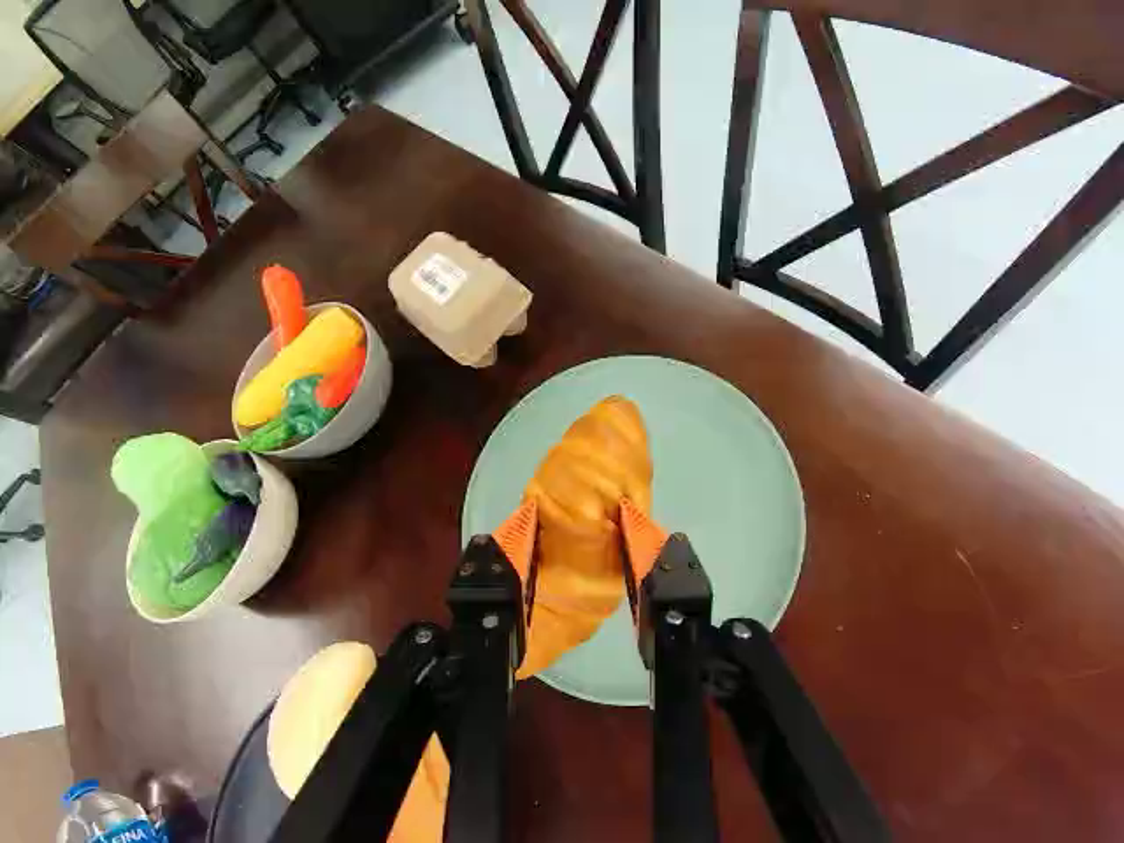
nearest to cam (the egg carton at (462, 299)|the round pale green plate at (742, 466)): round pale green plate
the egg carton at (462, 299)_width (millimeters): 96
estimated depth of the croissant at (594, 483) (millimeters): 189
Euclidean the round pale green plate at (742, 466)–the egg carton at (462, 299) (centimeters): 28
